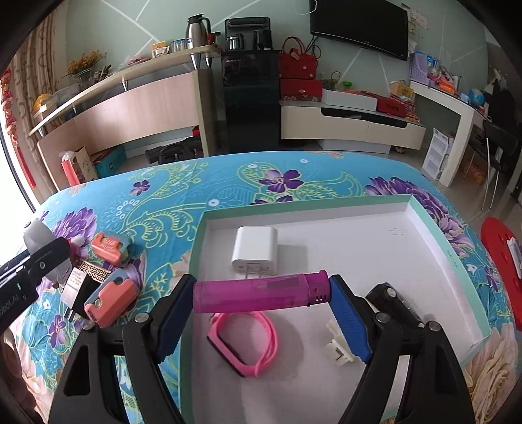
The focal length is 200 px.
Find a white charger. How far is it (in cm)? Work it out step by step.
Position in the image: (256, 251)
Edge pixels: (233, 252), (277, 252)
Apparent span = 277 - 233 = 44 px
True span ~ 4.1 cm
Distance = focal length * true span / apparent span = 200 * 4.1 / 44 = 18.6 cm
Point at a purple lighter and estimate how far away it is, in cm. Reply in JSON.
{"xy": [261, 292], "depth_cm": 10.6}
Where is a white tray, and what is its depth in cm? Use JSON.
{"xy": [424, 228], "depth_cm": 20.6}
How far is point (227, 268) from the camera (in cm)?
20.0
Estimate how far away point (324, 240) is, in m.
0.22
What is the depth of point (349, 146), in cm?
131.8
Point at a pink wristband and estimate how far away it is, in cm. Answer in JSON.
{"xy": [245, 339], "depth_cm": 14.8}
